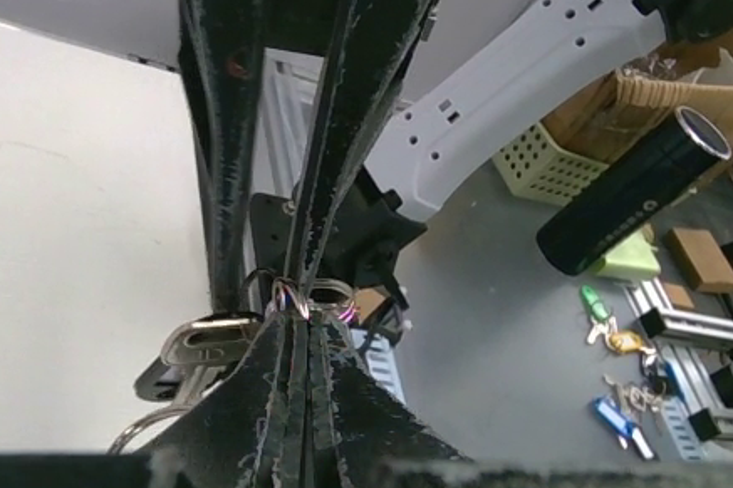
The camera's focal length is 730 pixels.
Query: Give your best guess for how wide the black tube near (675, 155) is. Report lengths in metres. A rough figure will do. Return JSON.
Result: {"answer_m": 0.07}
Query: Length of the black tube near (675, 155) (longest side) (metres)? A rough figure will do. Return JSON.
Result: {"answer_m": 0.22}
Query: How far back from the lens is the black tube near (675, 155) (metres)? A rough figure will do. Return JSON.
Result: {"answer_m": 0.71}
